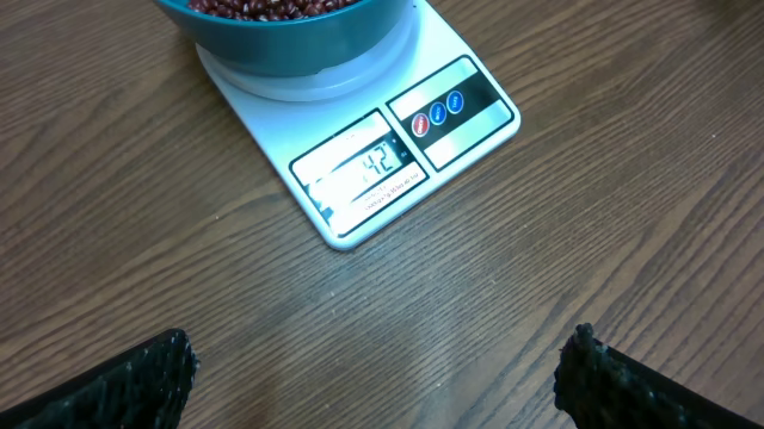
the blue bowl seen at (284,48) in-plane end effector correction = 4.6 cm left; 6.3 cm up.
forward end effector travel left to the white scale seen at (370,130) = 17.0 cm.
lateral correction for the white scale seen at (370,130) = 0.8 cm left.
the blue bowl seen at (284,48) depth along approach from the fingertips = 12.9 cm.
